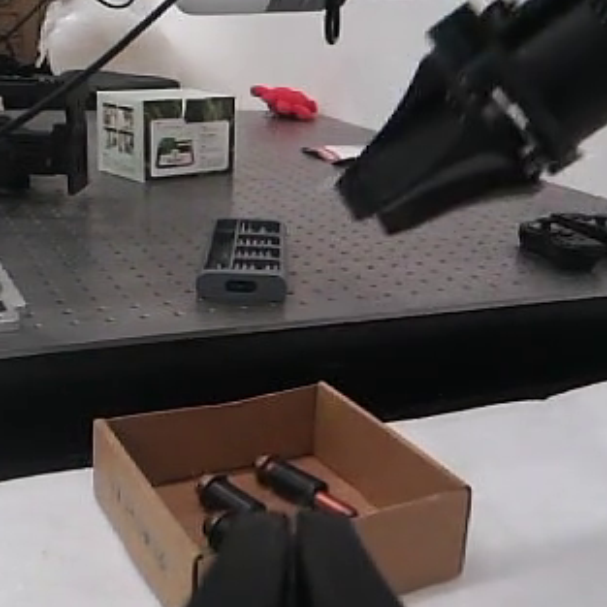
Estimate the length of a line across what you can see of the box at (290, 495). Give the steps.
Real size ≈ 17.9 cm
Endpoints: (106, 515), (459, 477)
Size in pixels = √((459 - 106)² + (515 - 477)²) = 355 px
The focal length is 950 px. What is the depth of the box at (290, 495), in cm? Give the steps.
Distance = focal length · real size / size in pixels = 950 · 17.9 / 355 = 47.9 cm
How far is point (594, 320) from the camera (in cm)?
76.9
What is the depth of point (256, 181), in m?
1.122
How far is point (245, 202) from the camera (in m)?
1.006
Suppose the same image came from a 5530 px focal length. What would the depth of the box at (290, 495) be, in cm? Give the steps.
Distance = focal length · real size / size in pixels = 5530 · 17.9 / 355 = 278.8 cm
